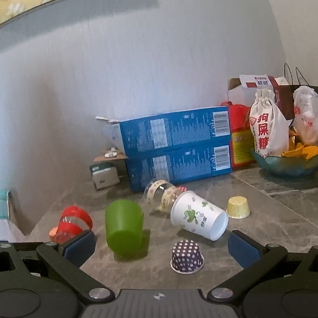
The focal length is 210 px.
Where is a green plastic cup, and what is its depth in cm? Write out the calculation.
Position in the image: (124, 227)
Edges: (105, 229), (143, 229)
Span in the image = 143 - 105 = 38 px
True span: about 6.2 cm
Distance = focal length * true span / span in the image = 210 * 6.2 / 38 = 34.3 cm
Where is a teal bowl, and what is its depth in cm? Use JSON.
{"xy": [291, 164], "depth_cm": 42.5}
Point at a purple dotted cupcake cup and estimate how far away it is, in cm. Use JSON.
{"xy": [187, 256], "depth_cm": 26.4}
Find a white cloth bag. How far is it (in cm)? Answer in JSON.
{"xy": [267, 127], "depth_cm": 46.4}
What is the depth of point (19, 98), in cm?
64.6
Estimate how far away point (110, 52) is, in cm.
66.9
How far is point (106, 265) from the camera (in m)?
0.310
